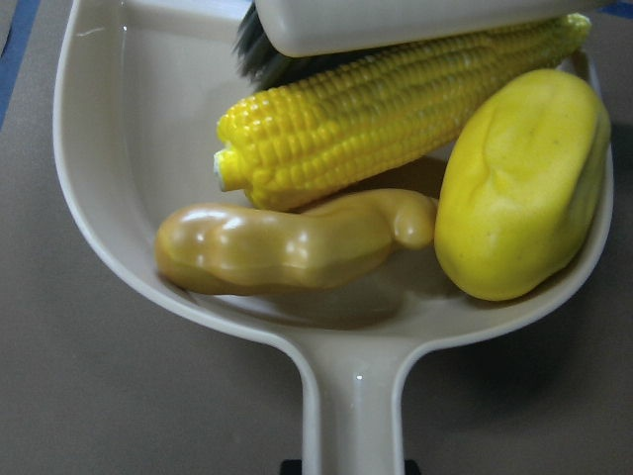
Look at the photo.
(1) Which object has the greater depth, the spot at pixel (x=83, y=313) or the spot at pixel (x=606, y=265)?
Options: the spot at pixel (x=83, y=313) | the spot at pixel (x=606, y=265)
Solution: the spot at pixel (x=606, y=265)
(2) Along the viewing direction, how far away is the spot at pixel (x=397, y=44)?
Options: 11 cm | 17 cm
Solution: 17 cm
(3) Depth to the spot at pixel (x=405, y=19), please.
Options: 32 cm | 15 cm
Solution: 15 cm
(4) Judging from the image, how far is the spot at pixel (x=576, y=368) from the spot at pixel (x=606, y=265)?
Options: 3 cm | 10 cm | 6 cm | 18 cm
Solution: 6 cm
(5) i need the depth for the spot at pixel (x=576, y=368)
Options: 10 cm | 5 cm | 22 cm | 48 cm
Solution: 22 cm
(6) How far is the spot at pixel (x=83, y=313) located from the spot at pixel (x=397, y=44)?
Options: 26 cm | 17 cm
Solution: 17 cm
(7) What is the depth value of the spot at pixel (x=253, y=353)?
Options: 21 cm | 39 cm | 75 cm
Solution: 21 cm
